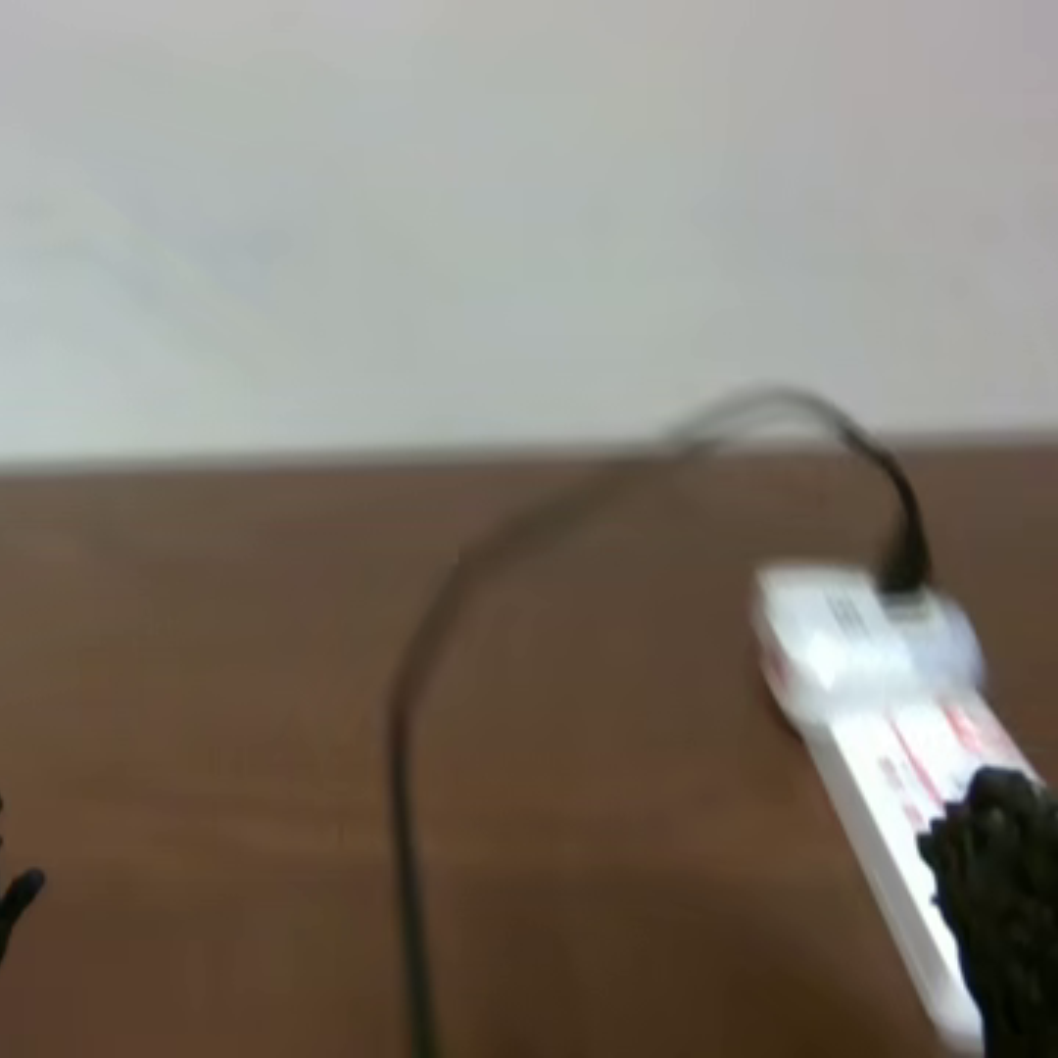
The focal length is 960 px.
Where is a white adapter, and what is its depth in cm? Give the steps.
Pixel: (874, 659)
Edges: (843, 824), (1013, 743)
Apparent span = sqrt((1013 - 843)^2 + (824 - 743)^2) = 188 px
Actual span ≈ 6.7 cm
Depth = focal length * actual span / apparent span = 960 * 6.7 / 188 = 34.2 cm
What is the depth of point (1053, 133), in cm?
52.4
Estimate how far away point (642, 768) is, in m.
0.356
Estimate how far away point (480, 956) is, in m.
0.289
